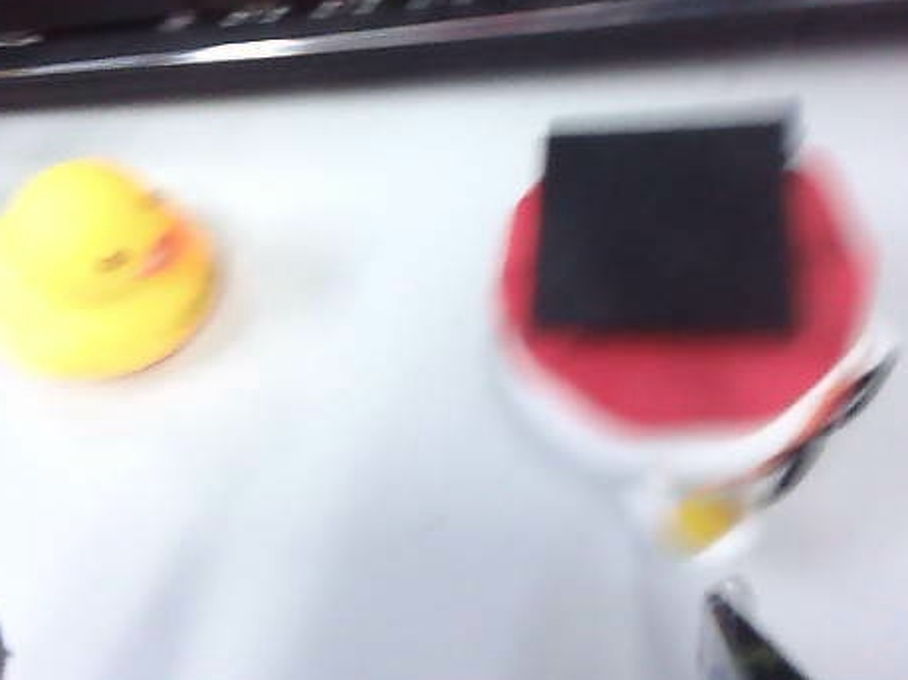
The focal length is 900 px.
How wide must the gripper open to fit around the yellow duck at <90, 272>?
About 43 mm.
Depth of the yellow duck at <90, 272> from the viewer?
Close to 174 mm.
